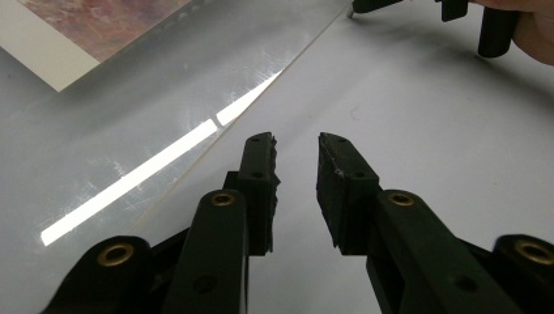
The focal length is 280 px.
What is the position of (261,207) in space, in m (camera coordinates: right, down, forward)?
(-0.004, 0.014, 0.080)

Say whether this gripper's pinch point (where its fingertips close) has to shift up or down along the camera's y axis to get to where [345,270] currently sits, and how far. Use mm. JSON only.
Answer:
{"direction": "down", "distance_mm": 51}

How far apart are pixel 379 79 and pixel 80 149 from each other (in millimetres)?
203

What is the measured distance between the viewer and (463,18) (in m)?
0.322

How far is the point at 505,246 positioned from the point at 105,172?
149 millimetres

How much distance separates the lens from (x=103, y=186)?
0.128m

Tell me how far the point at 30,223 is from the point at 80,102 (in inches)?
2.60

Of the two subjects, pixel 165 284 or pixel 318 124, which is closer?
pixel 165 284

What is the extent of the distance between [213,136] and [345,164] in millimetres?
92

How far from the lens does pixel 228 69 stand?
0.615ft

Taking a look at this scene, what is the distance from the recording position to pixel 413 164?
18.1 centimetres

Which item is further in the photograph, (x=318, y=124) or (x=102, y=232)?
(x=318, y=124)

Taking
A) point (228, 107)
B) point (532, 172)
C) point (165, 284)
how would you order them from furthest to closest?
1. point (532, 172)
2. point (228, 107)
3. point (165, 284)

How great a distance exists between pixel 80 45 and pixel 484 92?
0.297 meters

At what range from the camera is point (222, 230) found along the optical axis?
6.3 centimetres

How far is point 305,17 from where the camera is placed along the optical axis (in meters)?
0.244

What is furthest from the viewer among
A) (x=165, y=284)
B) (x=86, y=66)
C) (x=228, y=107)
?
(x=228, y=107)

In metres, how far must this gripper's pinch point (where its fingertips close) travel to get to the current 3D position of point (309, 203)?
0.043

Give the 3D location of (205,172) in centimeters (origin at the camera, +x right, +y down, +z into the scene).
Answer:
(-3.6, 0.7, 14.4)

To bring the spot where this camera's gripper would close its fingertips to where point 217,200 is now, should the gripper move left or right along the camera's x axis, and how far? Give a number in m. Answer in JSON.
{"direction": "left", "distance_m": 0.025}

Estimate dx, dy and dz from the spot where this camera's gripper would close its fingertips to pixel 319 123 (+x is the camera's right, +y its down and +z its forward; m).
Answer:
(0.017, -0.023, 0.069)

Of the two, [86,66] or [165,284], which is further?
[86,66]

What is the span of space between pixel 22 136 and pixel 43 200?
0.037 m

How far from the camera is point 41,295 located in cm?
10.2

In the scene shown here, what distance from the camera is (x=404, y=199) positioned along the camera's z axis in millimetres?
74

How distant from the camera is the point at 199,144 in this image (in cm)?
15.2

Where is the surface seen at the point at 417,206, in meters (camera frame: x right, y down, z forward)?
(0.035, 0.012, 0.070)
